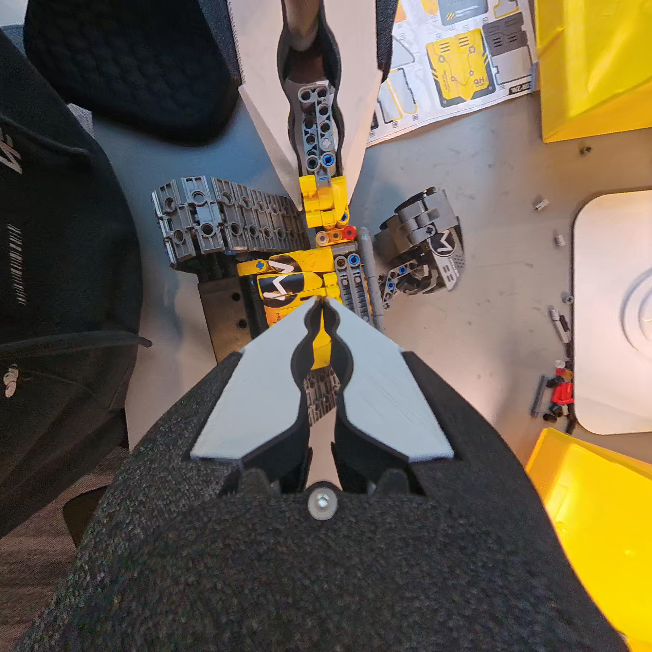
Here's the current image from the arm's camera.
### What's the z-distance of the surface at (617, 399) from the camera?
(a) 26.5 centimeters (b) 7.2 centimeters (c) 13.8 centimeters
a

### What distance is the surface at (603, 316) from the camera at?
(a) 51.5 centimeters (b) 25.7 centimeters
b

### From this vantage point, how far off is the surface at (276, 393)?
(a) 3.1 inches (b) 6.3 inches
a

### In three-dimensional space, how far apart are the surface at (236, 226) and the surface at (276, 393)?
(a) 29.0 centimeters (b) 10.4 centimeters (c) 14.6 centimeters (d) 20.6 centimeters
b

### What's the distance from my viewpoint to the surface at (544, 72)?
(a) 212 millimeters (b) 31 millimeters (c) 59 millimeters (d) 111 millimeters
a

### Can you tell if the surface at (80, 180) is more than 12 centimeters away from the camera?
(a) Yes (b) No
a

